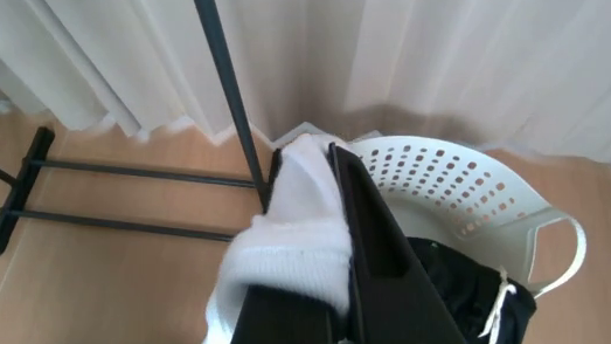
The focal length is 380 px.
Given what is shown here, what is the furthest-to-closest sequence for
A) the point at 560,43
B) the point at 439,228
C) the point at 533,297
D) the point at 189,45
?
the point at 439,228
the point at 189,45
the point at 560,43
the point at 533,297

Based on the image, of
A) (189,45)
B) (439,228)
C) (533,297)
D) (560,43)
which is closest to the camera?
(533,297)

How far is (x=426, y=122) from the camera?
3.401ft

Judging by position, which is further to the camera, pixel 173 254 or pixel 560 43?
pixel 173 254

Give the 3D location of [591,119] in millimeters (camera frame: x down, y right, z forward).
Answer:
(-129, 712, 959)

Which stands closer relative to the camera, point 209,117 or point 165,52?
point 165,52

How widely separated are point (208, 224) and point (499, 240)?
0.731 meters

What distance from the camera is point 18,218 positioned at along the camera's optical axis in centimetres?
107.7

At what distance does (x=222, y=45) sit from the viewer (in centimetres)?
48.6

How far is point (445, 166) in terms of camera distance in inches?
34.05

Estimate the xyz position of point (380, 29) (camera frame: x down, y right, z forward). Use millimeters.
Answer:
(-287, 151, 774)

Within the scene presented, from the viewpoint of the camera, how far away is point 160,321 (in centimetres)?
94.9

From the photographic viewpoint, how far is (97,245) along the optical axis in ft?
3.414

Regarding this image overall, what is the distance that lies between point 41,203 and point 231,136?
0.599m

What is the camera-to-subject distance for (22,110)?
1179 mm

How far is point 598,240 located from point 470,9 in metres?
0.777

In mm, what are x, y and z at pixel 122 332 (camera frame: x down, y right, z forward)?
(406, -463, 936)

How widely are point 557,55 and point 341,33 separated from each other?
44.3 centimetres

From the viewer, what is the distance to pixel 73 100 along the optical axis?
107.8 cm

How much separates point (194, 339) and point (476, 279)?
2.203 feet

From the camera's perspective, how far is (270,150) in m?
1.170

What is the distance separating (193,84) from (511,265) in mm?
820

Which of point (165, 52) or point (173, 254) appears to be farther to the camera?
point (173, 254)
